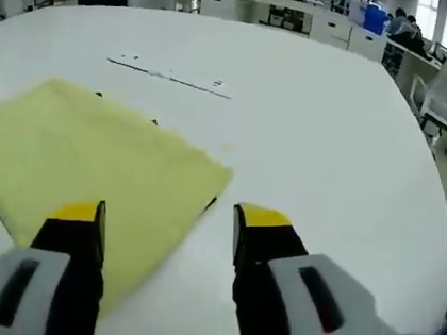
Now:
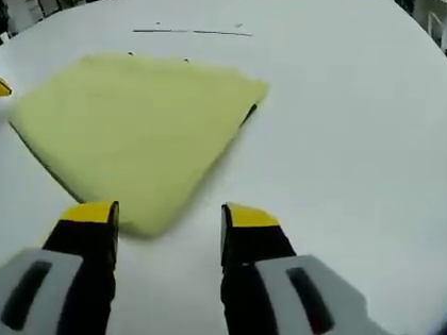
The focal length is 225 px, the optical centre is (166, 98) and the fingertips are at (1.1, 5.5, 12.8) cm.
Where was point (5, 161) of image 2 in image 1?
out of view
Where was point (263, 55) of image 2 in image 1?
[236, 130]
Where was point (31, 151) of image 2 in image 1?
out of view
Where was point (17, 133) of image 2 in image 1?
out of view
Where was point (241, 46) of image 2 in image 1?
[216, 111]
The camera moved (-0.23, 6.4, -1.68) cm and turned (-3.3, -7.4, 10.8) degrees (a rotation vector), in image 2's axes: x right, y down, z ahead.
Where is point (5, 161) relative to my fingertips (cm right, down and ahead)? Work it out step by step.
Match in image 1: out of view, so can't triangulate
Depth by eye ≈ 22.3 cm
Right of the camera ≈ -20.2 cm
Down from the camera ≈ 8.0 cm
Offset = (right, down, depth) - fingertips = (-20.2, 8.0, 22.3) - (1.1, 5.5, 12.8) = (-21.3, 2.5, 9.5) cm
Between the fingers? no
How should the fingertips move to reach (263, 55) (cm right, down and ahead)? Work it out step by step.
Match in image 1: (236, 130)
Lens distortion: too large to triangulate
Depth by eye ≈ 28.7 cm
Right of the camera ≈ 13.5 cm
Down from the camera ≈ -5.9 cm
Offset = (right, down, depth) - fingertips = (13.5, -5.9, 28.7) - (1.1, 5.5, 12.8) = (12.4, -11.4, 15.9) cm
Between the fingers? no
